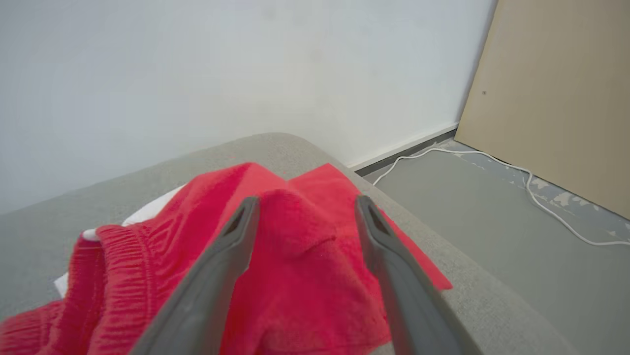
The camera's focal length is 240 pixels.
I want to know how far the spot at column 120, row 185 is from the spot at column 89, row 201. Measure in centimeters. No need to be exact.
The Euclidean distance from the spot at column 120, row 185 to the spot at column 89, row 201 measures 4 cm.
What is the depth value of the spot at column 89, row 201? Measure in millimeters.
From the viewpoint of this photo, the spot at column 89, row 201 is 243 mm away.
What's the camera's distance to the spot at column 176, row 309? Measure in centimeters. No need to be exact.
The spot at column 176, row 309 has a depth from the camera of 6 cm.
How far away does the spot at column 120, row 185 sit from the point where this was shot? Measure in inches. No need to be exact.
The depth of the spot at column 120, row 185 is 10 in.
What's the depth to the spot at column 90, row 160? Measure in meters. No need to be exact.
The distance from the camera to the spot at column 90, row 160 is 0.35 m.
